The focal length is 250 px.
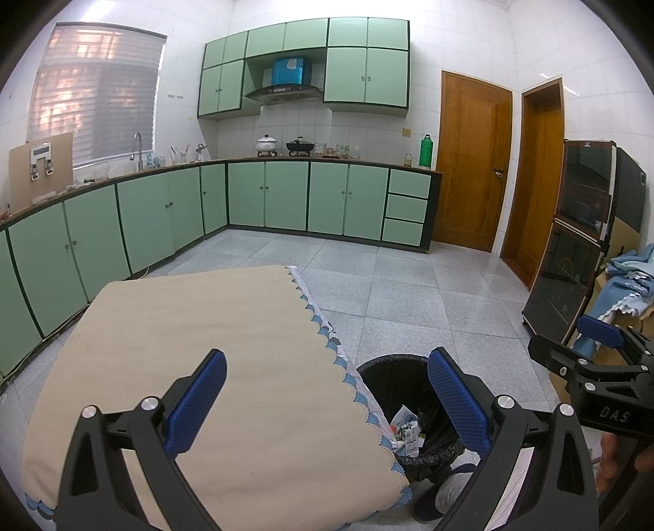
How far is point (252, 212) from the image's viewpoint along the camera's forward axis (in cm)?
247.5

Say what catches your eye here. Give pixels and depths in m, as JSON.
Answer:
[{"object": "beige tablecloth", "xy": [184, 351], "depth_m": 0.346}]

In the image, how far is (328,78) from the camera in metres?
1.783

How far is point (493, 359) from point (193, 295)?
1302 mm

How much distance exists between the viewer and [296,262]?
1.891 meters

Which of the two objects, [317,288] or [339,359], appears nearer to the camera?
[339,359]

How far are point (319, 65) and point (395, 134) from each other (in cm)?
120.5

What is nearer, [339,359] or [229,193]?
[339,359]

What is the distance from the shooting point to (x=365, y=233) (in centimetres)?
229.1

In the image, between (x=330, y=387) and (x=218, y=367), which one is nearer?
(x=218, y=367)

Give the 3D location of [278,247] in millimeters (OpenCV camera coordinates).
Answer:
(-429, -268, 2161)

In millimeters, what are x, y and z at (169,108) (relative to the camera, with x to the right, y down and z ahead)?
(-1640, -1755, 1756)

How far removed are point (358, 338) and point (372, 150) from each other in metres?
2.083

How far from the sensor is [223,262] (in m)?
1.817

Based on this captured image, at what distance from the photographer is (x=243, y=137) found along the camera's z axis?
260.7 centimetres

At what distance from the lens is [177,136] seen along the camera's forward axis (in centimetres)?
201.0

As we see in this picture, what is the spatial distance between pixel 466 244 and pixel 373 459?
2.879 m

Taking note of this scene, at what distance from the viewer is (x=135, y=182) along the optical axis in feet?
4.189
